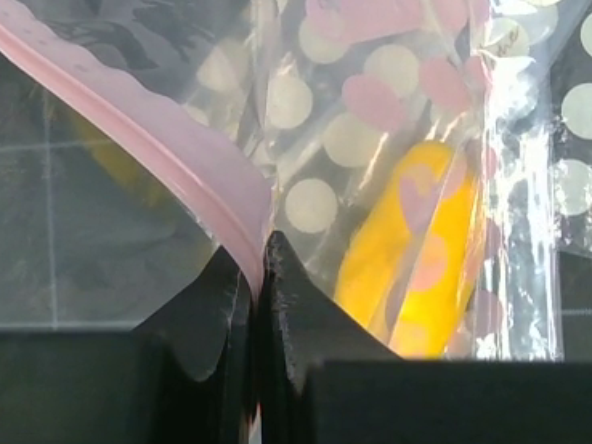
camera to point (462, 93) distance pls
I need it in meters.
0.322 m.

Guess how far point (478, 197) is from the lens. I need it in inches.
12.1 in.

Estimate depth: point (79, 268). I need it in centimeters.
36.9 cm.

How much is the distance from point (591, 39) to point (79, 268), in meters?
0.310 m.

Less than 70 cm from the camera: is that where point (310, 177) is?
Yes.

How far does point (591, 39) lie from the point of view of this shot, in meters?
0.325 m.

